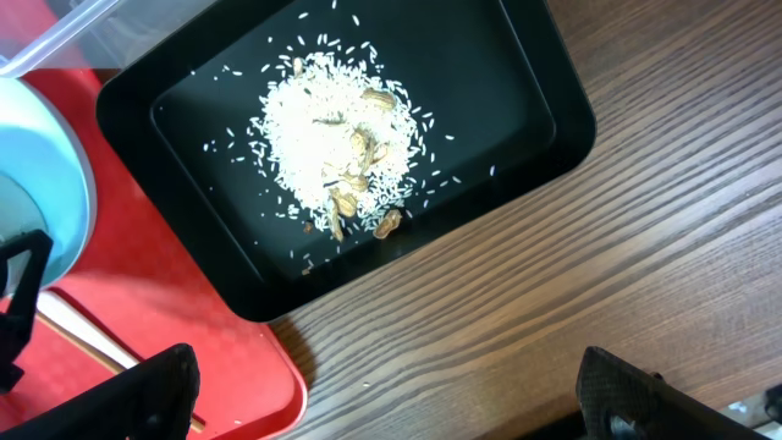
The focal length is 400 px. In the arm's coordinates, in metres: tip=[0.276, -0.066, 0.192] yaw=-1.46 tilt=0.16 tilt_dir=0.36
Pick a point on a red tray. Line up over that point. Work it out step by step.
Red tray: pixel (137, 285)
Where the gripper would land: (400, 191)
Offset right in the picture ~ -0.217 m
Offset up in the picture ~ -0.082 m
Picture right, in the arm's axes = (cos(yaw), sin(yaw)) = (cos(-1.46), sin(-1.46)) = (0.111, -0.994)
Picture up, in the arm's axes = (-sin(yaw), cos(yaw)) = (0.994, 0.111)
Move = offset right * picture right + offset up * picture up = -0.217 * (0.111, -0.994) + (-0.082) * (0.994, 0.111) = (-0.106, 0.207) m
Goal = tip + move = (0.276, -0.066) + (-0.106, 0.207) = (0.170, 0.141) m
Distance to move = sqrt((-0.106)**2 + 0.207**2) = 0.233 m
Lined up to begin with (within 0.02 m)? 0.233 >= 0.02, so no
